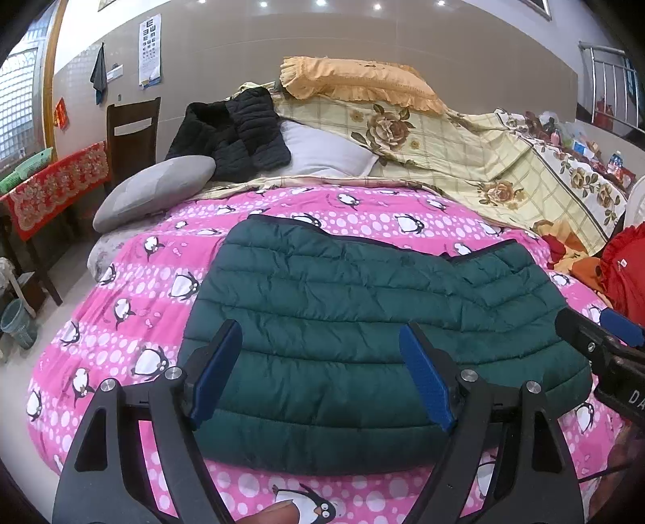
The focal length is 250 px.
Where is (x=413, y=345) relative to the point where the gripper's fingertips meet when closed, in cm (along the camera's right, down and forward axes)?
(4.0, 0.0, -3.4)

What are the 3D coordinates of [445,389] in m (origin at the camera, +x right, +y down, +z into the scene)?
(0.041, 0.041, 0.066)

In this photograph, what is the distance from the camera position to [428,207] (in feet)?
1.550

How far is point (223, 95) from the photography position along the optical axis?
3.407ft

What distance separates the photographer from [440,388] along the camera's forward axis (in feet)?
0.224

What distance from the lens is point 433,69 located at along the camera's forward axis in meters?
0.903

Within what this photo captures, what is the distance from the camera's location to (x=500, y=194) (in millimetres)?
840

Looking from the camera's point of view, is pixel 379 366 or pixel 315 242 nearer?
pixel 379 366

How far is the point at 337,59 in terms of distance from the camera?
31.24 inches

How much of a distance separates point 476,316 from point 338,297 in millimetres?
142

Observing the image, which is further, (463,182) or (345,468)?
(463,182)

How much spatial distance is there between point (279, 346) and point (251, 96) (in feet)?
3.023

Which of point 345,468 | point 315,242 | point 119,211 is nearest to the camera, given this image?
point 345,468

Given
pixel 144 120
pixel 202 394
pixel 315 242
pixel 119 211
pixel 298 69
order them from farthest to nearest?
pixel 144 120
pixel 298 69
pixel 119 211
pixel 315 242
pixel 202 394

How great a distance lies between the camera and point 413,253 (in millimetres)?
287

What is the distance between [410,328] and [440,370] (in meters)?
0.031

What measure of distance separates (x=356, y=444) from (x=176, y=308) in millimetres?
298

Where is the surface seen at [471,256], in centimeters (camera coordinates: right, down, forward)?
(22.0, -1.2, 31.3)

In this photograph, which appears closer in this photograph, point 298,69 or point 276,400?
point 276,400

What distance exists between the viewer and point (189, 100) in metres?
1.038

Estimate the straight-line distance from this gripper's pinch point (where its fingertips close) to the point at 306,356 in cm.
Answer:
4.9

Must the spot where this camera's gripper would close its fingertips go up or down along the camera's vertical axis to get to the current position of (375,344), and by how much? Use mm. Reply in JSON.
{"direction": "down", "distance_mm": 23}

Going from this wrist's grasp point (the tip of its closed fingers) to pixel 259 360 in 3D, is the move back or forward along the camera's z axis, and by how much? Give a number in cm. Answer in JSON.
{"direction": "forward", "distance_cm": 3.3}

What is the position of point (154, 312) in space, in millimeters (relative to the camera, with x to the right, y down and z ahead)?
(-239, 70, 298)

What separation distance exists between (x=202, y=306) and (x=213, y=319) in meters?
0.021

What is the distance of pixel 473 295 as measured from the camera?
9.70 inches

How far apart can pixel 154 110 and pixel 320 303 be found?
4.478 ft
